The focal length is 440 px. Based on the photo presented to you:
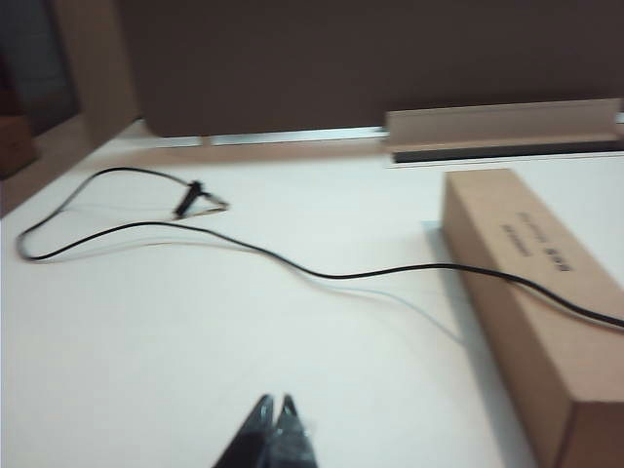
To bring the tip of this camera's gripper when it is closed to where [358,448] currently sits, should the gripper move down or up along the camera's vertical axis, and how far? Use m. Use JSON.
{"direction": "down", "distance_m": 0.086}

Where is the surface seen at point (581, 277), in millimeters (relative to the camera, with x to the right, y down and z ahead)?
(163, 26, 279)

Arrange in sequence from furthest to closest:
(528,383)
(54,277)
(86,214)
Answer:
(86,214), (54,277), (528,383)

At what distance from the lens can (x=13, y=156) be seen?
271.5cm

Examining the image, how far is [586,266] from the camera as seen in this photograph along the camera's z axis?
28.8 cm

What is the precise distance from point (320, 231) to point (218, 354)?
201 mm

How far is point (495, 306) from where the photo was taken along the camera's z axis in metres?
0.302

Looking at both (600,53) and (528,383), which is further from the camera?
(600,53)

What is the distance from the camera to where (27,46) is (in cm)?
321.9

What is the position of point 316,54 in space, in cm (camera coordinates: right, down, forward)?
(-0.6, -29.0, 71.0)

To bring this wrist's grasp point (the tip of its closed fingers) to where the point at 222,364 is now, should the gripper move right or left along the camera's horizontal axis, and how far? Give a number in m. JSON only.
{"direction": "left", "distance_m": 0.062}

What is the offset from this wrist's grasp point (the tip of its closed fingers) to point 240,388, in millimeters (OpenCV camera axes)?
(-45, 67, 208)

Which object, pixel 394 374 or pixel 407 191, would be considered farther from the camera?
pixel 407 191

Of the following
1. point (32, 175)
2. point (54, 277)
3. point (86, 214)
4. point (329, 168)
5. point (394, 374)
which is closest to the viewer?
point (394, 374)

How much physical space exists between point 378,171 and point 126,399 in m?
0.455

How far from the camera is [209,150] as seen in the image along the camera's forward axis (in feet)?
2.563

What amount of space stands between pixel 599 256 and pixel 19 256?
0.592 m

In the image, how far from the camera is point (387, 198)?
0.560m

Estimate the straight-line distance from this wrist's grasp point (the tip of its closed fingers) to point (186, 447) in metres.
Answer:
0.205

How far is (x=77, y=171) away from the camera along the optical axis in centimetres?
72.1

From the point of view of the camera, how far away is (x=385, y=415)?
0.276 metres

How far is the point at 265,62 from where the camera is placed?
720 millimetres

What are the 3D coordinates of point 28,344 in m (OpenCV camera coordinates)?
(-0.234, 0.088, 0.356)

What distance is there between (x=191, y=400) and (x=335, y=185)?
373 mm

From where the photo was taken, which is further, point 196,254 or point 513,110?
point 513,110

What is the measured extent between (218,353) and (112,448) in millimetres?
91

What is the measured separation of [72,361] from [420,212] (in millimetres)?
377
